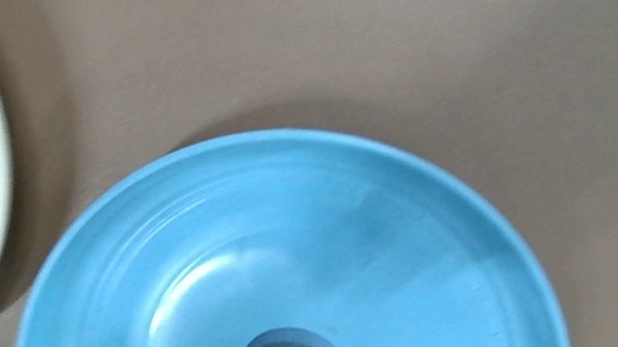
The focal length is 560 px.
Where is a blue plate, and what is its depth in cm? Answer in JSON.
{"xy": [331, 234], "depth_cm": 20.7}
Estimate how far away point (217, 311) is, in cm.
21.5
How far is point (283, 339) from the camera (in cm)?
14.4
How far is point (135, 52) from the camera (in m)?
0.198
